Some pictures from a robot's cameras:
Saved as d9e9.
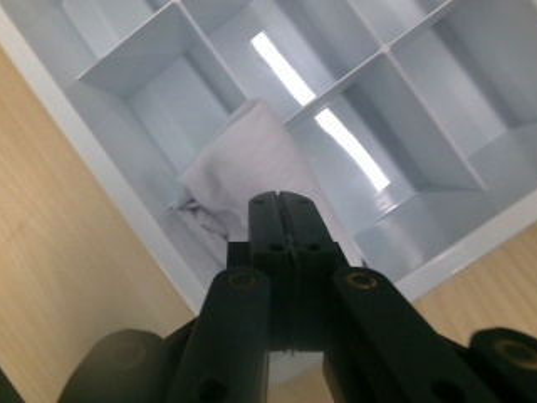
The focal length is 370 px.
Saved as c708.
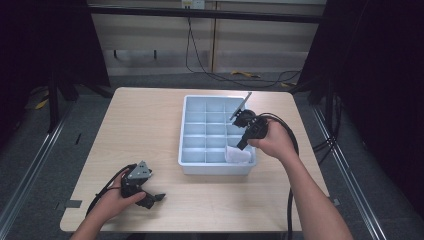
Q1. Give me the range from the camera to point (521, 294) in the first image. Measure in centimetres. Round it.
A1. ~22 cm

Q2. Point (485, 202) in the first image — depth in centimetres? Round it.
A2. ~15 cm

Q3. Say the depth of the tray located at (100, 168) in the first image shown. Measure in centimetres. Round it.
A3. ~14 cm

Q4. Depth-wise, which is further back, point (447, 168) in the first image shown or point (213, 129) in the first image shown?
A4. point (213, 129) in the first image shown

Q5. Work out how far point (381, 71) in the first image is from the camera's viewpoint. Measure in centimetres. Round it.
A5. ~17 cm

